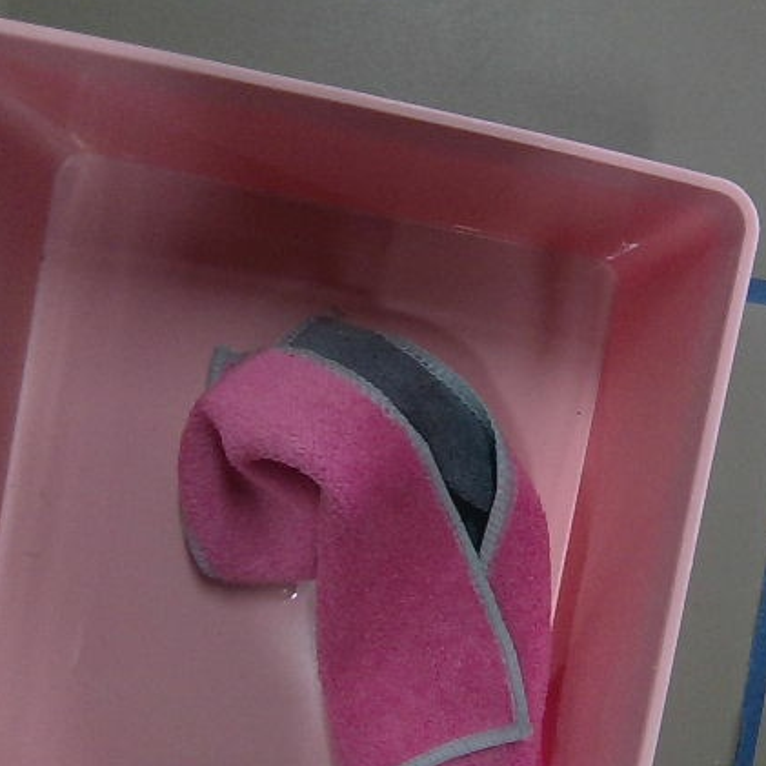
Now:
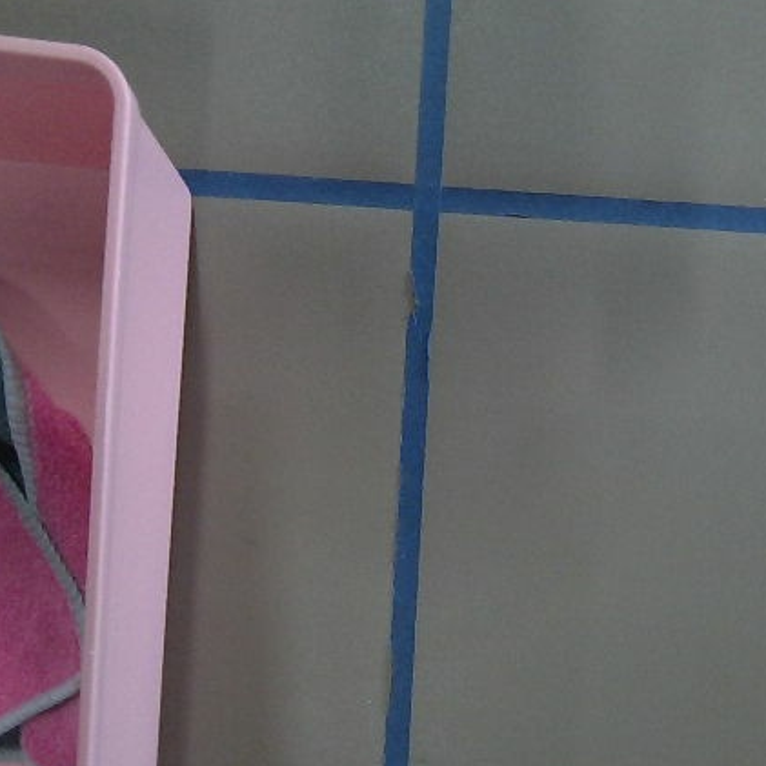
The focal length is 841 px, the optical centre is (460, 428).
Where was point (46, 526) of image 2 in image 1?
[489, 584]
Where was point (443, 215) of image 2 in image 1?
out of view
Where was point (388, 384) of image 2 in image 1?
out of view
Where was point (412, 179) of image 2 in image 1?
out of view
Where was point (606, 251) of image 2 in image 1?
out of view
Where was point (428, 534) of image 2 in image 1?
out of view
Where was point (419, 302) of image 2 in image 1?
out of view
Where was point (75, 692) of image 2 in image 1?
[496, 740]
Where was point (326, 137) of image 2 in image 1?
hidden
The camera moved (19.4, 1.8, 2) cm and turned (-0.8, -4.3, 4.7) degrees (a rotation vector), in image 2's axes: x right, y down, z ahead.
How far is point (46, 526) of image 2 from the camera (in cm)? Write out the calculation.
In image 1: (489, 584)
Lens distortion: small
Corrected for the turn = (489, 584) rotated by (0.8, 4.3, -4.7) degrees = (565, 567)
Parallax in x = 565 - 46 = 519 px
Pixels from centre = 565 - 460 = 105 px
Depth = (focal length * move right - pixels from centre * move ahead) / parallax = (841 * 19.4 - 105 * 2) / 519 = (16315.4 - 210) / 519 = 16105.4 / 519 = 31.0 cm
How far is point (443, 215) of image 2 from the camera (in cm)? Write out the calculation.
In image 1: out of view, so can't triangulate
Depth by eye: about 33.4 cm
